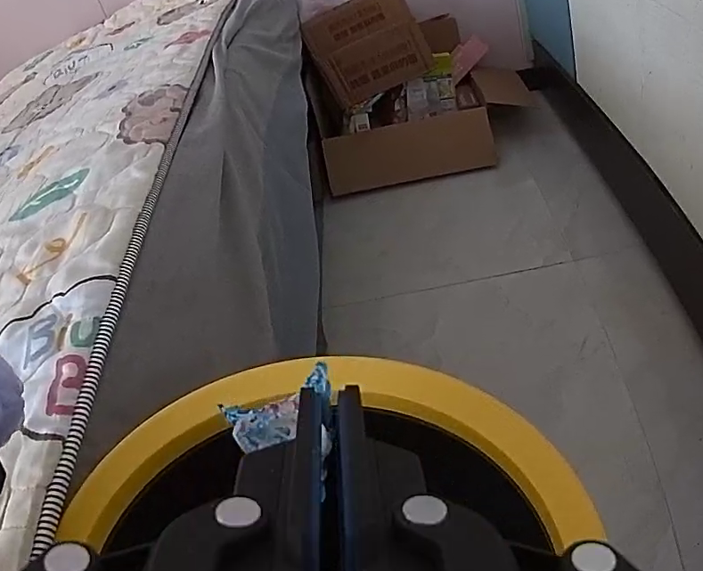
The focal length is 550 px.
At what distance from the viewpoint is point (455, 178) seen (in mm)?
1354

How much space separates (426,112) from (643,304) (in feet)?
2.567

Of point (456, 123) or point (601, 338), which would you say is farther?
point (456, 123)

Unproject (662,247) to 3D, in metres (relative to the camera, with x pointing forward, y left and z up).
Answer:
(0.907, -0.584, 0.066)

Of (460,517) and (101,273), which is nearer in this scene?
(460,517)

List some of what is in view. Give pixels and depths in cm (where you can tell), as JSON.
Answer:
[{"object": "open cardboard box", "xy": [405, 105], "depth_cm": 142.2}, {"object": "small blue-and-white wrapper", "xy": [267, 421]}]

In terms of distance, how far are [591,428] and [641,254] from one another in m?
0.423

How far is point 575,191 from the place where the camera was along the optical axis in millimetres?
1201

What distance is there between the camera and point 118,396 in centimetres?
32.4

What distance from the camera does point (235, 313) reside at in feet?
1.683

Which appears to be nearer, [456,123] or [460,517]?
[460,517]

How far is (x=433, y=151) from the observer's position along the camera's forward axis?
1342mm

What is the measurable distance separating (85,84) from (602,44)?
102.8 centimetres

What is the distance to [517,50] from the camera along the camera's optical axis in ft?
4.968

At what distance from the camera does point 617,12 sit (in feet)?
2.667

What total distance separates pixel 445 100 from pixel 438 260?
54.0 cm

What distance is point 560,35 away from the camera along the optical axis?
1181mm

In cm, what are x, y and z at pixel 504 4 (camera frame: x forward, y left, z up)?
(141.7, -46.0, 81.9)
